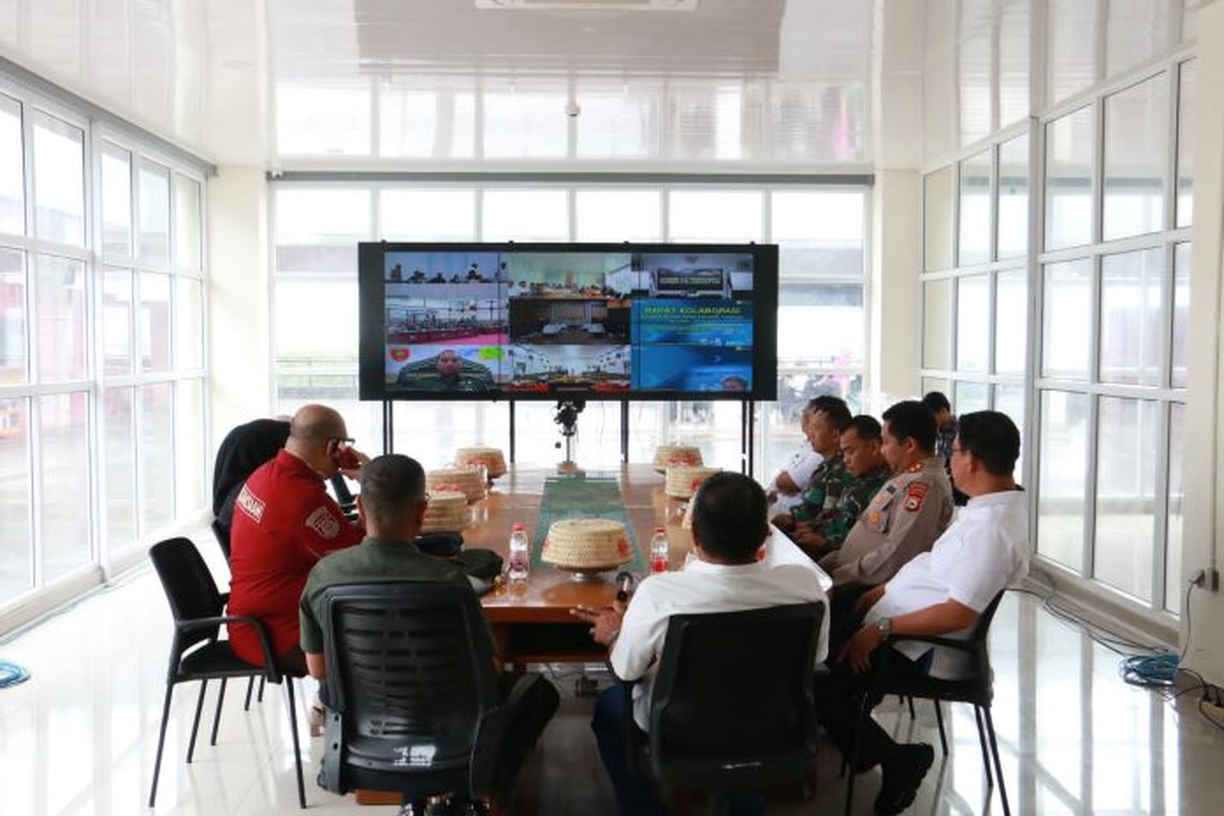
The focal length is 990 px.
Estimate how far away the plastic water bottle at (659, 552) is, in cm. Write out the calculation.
Edges: (659, 526), (660, 572)
True span ≈ 14.4 cm
Span in the image = √((660 - 659)² + (572 - 526)²) = 46 px
Depth = focal length · true span / span in the image = 990 · 14.4 / 46 = 309.9 cm
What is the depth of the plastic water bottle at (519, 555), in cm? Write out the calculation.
Edges: (521, 523), (517, 582)
True span ≈ 18.5 cm
Span in the image = √((521 - 517)² + (582 - 523)²) = 59 px
Depth = focal length · true span / span in the image = 990 · 18.5 / 59 = 310.4 cm
